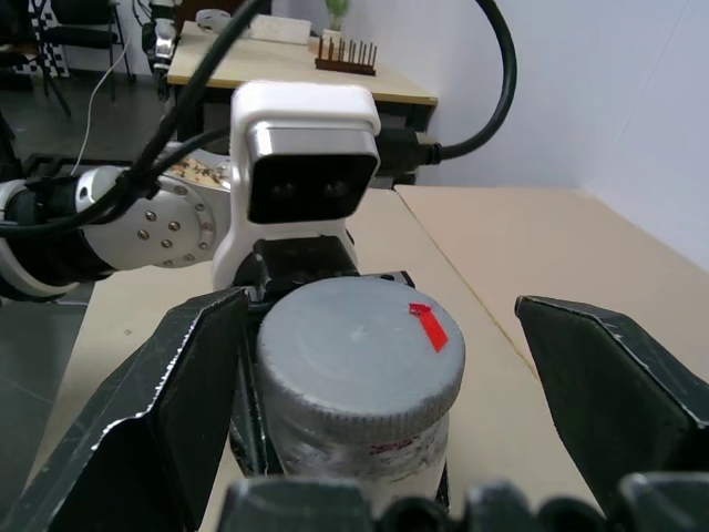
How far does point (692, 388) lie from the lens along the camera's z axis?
6.1cm

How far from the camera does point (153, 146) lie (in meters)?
0.143

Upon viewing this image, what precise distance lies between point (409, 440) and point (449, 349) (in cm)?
2.2

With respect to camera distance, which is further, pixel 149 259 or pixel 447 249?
pixel 447 249

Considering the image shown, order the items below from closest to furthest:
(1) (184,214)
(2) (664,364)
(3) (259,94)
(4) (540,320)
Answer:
(2) (664,364), (4) (540,320), (3) (259,94), (1) (184,214)

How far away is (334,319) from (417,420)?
0.030 m

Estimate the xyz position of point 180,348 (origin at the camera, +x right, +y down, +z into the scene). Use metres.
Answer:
(-0.026, 0.013, 0.067)

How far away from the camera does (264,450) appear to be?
0.381 ft

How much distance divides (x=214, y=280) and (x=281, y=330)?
11.5 cm

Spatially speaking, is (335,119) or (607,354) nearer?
(607,354)

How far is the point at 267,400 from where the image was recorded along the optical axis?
0.092 m

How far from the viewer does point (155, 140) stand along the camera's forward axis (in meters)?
0.143

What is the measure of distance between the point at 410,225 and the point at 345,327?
52.2 centimetres

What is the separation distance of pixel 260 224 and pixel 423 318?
0.080 meters

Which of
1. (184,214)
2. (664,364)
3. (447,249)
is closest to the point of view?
(664,364)

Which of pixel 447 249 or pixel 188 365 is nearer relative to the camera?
pixel 188 365

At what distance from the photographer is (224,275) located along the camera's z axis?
19.0 cm

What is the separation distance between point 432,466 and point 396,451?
1.6 centimetres

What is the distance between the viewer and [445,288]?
49.0 cm

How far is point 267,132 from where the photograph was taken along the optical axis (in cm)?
12.8

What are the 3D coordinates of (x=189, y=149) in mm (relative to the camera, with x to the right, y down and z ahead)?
(-57, -41, 156)

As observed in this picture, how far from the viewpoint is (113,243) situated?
22.8 centimetres

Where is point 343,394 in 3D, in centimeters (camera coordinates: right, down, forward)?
(-0.1, 2.5, 8.4)
